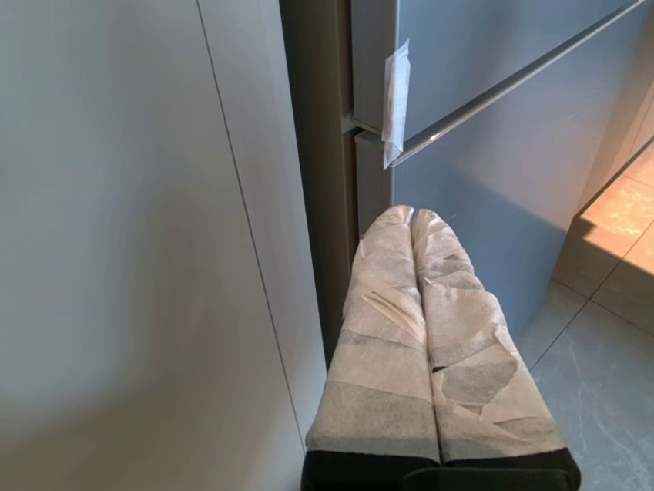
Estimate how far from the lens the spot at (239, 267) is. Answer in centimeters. Depth: 47.8 centimeters.
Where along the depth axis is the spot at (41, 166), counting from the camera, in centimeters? The camera is 30.9 centimeters from the spot at (41, 166).
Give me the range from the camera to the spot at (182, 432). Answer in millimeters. The depth is 540 millimeters.
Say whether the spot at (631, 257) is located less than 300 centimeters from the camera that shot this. yes
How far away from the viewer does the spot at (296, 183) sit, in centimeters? Looks like 48.0 centimeters.
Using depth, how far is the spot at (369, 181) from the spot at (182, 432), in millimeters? Best guess: 328 millimeters.
